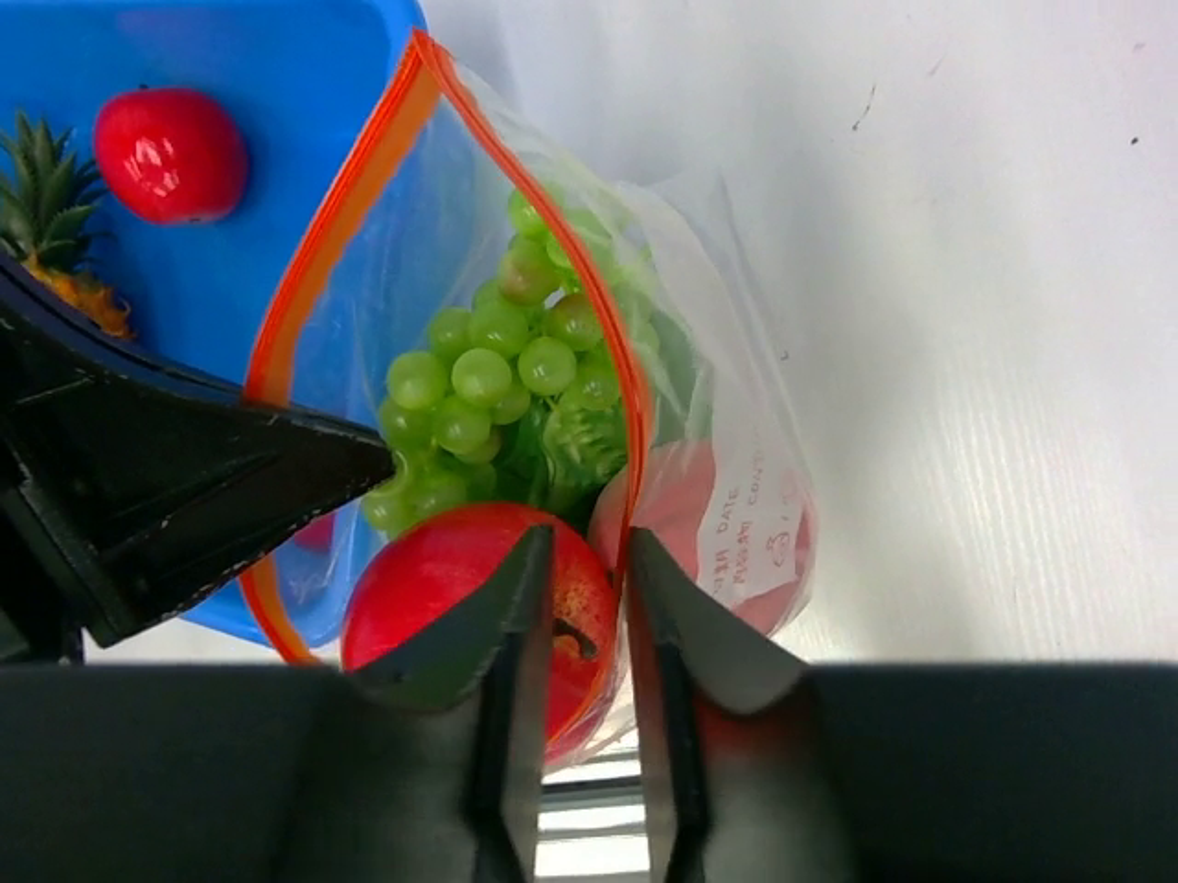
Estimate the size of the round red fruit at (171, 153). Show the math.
True size ≈ 7.5 cm
Edge pixels: (171, 89), (171, 223)
Apparent size = 223 - 89 = 134 px
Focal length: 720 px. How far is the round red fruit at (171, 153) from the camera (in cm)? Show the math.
Depth = focal length · true size / apparent size = 720 · 7.5 / 134 = 40.3 cm
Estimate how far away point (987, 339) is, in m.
0.355
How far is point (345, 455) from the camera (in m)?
0.208
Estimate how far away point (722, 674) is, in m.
0.076
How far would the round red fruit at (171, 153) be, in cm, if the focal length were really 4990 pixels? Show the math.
Depth = focal length · true size / apparent size = 4990 · 7.5 / 134 = 279.3 cm
